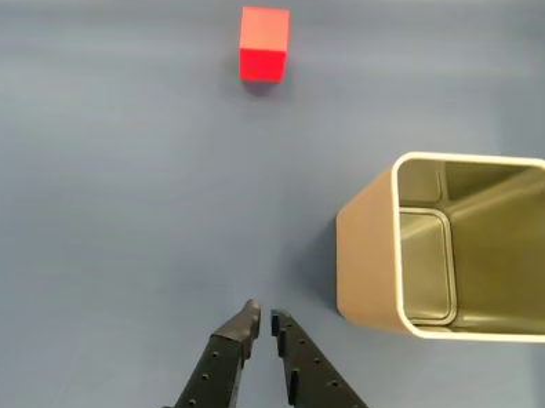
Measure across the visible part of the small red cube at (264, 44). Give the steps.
True size ≈ 2.8 cm
Endpoints: (241, 43), (288, 46)
Size in the image = √((288 − 241)² + (46 − 43)²) = 47 px
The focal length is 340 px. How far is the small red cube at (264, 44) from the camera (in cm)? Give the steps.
Depth = focal length × true size ÷ size in the image = 340 × 2.8 ÷ 47 = 20.3 cm
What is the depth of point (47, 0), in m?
0.236
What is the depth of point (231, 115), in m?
0.230
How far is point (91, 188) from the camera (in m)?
0.224
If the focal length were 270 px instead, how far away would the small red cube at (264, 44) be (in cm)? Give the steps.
Depth = focal length × true size ÷ size in the image = 270 × 2.8 ÷ 47 = 16.1 cm
